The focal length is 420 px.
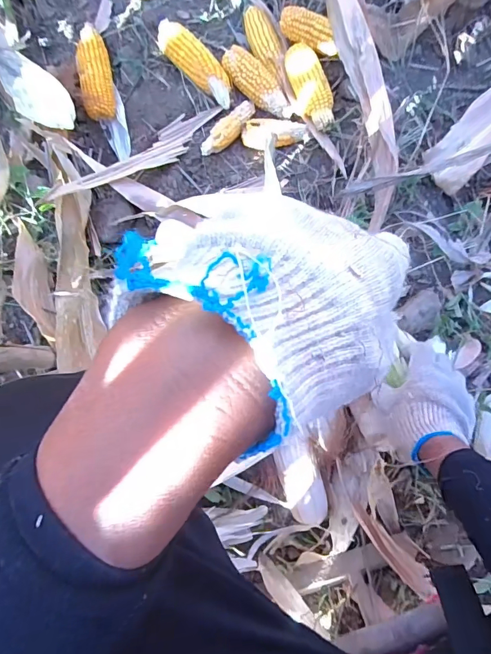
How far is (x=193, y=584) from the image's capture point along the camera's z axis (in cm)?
21.8

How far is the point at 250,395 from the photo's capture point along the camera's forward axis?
0.380ft

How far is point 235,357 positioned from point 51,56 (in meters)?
0.890

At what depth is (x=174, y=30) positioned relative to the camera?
0.664 metres

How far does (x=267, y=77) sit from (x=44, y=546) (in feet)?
2.324

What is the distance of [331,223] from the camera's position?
161 millimetres

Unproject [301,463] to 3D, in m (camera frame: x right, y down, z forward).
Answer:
(0.075, 0.183, 0.556)

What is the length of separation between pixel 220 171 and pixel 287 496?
19.61 inches

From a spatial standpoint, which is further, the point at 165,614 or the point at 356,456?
the point at 356,456

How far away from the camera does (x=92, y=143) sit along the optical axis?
28.29 inches

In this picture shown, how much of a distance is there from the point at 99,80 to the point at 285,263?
0.724 m

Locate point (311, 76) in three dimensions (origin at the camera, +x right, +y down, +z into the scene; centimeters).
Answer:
(10.0, -37.9, 63.0)

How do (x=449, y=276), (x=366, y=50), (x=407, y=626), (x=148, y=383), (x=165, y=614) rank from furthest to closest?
1. (x=449, y=276)
2. (x=366, y=50)
3. (x=407, y=626)
4. (x=165, y=614)
5. (x=148, y=383)

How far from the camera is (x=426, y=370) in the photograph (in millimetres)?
462

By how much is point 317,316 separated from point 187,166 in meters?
0.590

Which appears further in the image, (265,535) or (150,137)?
(150,137)

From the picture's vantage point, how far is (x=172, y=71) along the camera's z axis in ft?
2.269

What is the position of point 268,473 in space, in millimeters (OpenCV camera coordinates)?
(31, 200, 570)

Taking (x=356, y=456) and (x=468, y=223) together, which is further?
(x=468, y=223)

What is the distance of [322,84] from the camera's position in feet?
2.059

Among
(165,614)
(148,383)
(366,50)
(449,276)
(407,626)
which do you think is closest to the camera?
(148,383)

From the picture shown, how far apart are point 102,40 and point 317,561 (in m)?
0.884

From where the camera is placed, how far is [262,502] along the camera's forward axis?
0.578m
